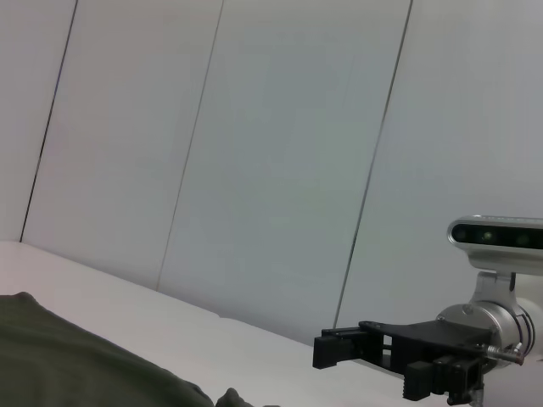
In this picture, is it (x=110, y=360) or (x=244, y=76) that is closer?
(x=110, y=360)

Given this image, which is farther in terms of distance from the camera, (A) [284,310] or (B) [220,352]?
(A) [284,310]

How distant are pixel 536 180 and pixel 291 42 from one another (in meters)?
0.49

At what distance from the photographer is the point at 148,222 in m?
1.08

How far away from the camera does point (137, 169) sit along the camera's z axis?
3.620 feet

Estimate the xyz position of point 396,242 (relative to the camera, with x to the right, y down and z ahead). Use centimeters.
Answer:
(21.9, 6.1, 86.8)

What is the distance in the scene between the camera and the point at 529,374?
775 millimetres

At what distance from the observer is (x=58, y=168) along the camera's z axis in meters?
1.18

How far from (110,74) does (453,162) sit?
0.74 metres

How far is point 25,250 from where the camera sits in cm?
112.8

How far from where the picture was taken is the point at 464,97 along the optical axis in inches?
33.15

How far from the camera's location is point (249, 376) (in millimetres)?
660

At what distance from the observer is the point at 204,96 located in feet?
3.45

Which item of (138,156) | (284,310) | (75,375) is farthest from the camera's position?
(138,156)

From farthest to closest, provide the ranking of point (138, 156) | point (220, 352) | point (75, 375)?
point (138, 156) > point (220, 352) > point (75, 375)

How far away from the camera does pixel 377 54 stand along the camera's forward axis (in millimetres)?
907

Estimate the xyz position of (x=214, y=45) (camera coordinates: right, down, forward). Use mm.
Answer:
(-105, -327, 1050)

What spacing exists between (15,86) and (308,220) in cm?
68.9

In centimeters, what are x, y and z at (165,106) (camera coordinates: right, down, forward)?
(-21.1, -21.1, 108.6)

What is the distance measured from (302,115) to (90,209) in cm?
52.2

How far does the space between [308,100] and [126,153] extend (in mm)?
419

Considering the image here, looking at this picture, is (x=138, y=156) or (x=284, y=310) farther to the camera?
(x=138, y=156)

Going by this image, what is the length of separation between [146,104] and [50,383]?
71.8cm
